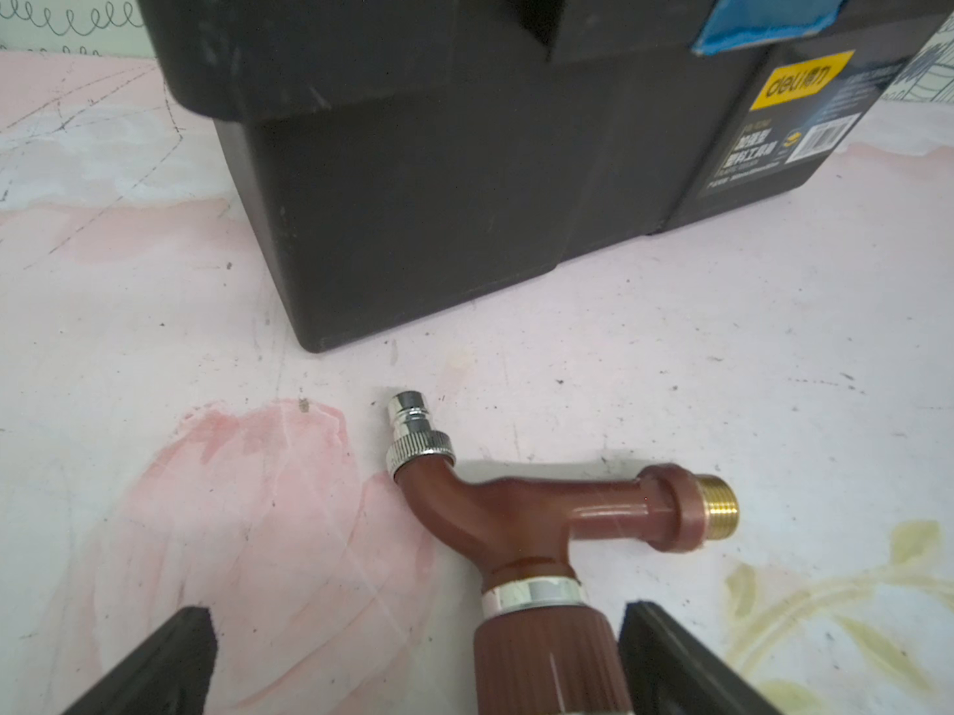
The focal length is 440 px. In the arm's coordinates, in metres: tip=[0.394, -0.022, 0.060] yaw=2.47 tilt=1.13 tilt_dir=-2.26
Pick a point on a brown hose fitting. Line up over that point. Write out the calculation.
Brown hose fitting: pixel (553, 697)
Spot straight below the gripper: (411, 661)
Offset right in the picture ~ 0.032 m
Offset up in the picture ~ -0.011 m
Picture right, in the arm's axes = (cos(yaw), sin(yaw)) = (cos(2.47), sin(2.47)) = (-0.783, 0.622)
Picture up, in the arm's axes = (-sin(yaw), cos(yaw)) = (-0.622, -0.783)
Move = offset right * picture right + offset up * picture up = 0.032 * (-0.783, 0.622) + (-0.011) * (-0.622, -0.783) = (-0.018, 0.029) m
Goal = tip + move = (0.394, -0.022) + (-0.018, 0.029) = (0.376, 0.007) m
Length of the move = sqrt((-0.018)**2 + 0.029**2) = 0.034 m
Lined up to begin with (within 0.02 m)? 0.034 >= 0.02, so no
